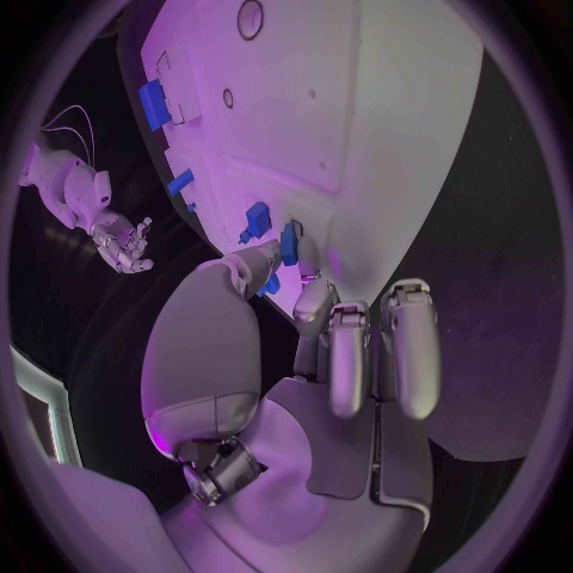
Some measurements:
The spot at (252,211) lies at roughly 12.7 cm from the camera.
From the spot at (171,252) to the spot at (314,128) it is 90.4 cm.
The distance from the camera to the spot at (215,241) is 34.5 cm.
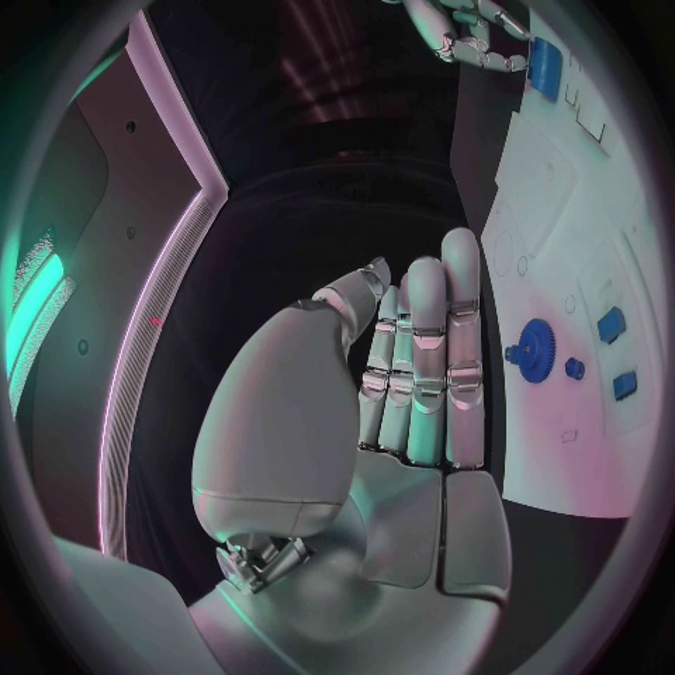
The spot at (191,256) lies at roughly 108.1 cm from the camera.
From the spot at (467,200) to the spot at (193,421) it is 119.2 cm.
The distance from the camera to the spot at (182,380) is 75.1 cm.
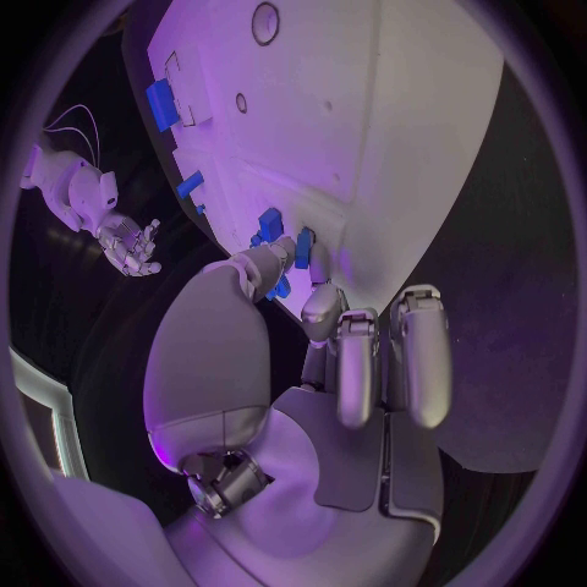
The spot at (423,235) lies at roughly 7.1 cm from the camera.
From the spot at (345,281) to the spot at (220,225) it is 25.4 cm.
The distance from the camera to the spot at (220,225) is 28.6 cm.
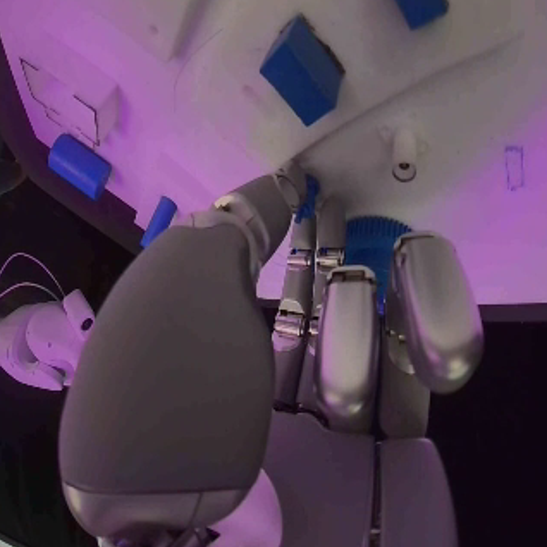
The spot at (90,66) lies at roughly 8.6 cm from the camera.
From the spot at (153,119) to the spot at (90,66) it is 5.0 cm.
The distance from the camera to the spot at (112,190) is 22.5 cm.
